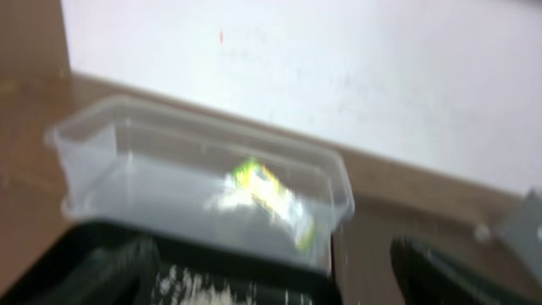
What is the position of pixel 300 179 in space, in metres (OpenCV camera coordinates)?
(0.039, 0.038, 0.399)

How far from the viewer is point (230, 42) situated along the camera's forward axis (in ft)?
1.854

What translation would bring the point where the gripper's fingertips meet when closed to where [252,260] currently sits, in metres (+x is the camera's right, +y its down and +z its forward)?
(-0.020, 0.079, 0.192)

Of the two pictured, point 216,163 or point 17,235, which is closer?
point 17,235

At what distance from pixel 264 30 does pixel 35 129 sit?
1.419 ft

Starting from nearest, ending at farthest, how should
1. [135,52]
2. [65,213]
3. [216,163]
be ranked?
1. [65,213]
2. [216,163]
3. [135,52]

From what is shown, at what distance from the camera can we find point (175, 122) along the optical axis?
38.1 centimetres

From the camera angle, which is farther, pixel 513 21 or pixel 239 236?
pixel 513 21

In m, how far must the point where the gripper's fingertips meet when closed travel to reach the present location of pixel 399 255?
0.043

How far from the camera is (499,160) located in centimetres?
60.9

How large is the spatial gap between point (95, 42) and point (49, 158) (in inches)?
13.29

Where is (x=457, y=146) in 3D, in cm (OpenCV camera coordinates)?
(40.9, -1.5, 60.5)

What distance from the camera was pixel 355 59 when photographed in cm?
54.9

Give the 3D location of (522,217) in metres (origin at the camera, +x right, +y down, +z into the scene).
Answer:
(0.401, 0.103, 0.437)

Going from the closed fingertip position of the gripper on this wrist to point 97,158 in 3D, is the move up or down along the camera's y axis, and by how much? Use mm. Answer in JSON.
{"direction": "up", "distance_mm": 29}

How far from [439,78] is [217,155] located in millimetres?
464

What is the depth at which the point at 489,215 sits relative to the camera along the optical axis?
52.9cm

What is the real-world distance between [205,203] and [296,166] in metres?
0.151

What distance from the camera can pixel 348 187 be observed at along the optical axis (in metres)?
0.308

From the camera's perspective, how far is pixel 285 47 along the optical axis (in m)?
0.555

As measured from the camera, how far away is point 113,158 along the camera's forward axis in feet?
0.873

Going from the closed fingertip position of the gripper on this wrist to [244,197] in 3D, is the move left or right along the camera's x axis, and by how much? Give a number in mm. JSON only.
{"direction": "left", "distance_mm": 28}

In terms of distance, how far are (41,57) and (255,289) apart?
66.0 cm

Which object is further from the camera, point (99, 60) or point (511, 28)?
point (99, 60)

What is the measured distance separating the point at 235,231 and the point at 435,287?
254 mm

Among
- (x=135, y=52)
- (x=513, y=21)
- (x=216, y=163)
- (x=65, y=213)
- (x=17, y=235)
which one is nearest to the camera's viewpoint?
(x=17, y=235)

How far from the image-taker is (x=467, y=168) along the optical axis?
0.626 meters
